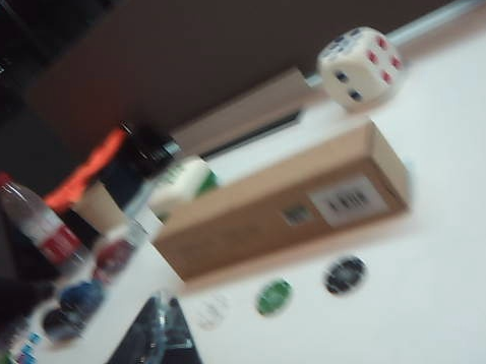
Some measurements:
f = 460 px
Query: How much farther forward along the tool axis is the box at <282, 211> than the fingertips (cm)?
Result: 28.8
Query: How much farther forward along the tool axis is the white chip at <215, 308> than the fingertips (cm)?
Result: 24.9
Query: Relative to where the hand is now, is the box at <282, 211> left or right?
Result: right
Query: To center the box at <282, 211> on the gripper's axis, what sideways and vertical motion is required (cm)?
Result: 8.0 right, 24.2 down
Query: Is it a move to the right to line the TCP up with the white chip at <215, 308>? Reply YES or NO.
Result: YES
